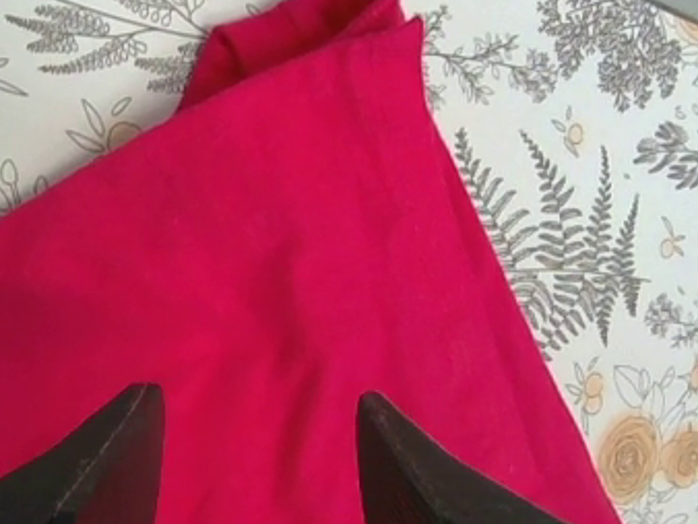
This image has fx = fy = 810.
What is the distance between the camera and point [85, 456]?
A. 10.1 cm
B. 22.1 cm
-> A
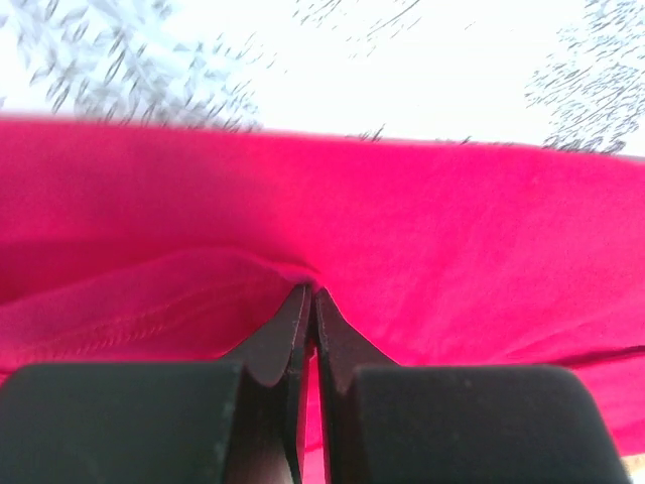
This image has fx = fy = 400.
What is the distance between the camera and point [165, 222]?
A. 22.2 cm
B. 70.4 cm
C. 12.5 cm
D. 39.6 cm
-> C
